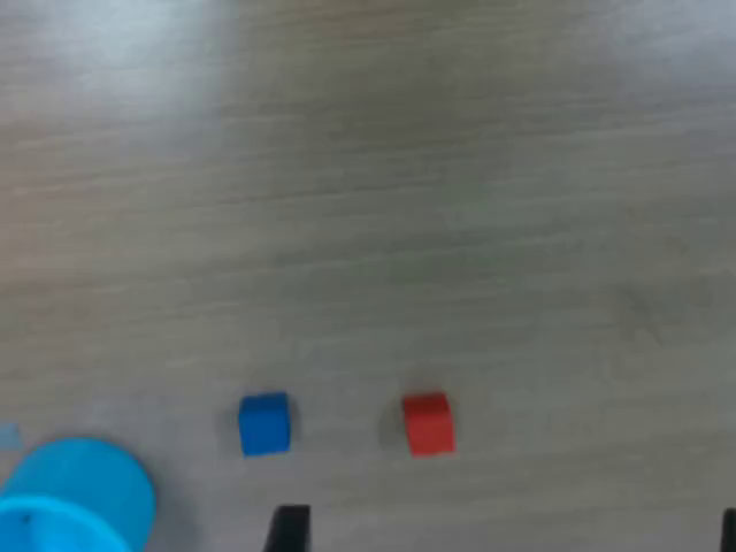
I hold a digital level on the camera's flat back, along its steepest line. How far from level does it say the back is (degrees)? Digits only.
16
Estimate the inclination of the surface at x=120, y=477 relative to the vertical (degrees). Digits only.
4
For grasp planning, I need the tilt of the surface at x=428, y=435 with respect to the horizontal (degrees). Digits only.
2
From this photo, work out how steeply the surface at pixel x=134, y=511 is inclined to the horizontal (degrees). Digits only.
85
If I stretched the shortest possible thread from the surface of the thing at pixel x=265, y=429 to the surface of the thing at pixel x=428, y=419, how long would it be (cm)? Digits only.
6
